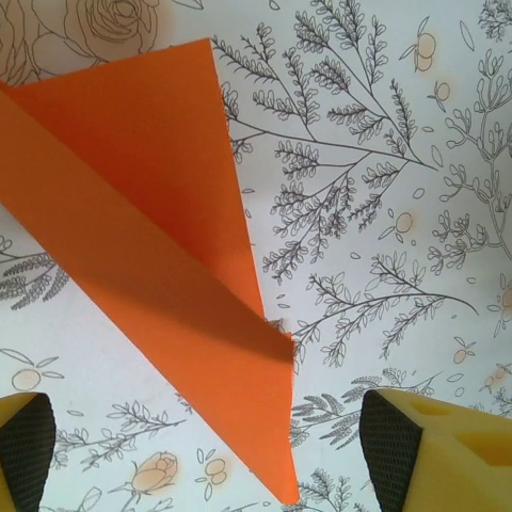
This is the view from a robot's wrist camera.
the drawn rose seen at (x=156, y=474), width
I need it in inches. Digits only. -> 0.8
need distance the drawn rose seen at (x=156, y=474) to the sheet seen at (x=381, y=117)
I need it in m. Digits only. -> 0.165
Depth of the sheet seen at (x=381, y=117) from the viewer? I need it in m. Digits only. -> 0.160
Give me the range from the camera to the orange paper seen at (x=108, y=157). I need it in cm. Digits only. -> 11.8
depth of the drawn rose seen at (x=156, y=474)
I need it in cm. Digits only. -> 16.2
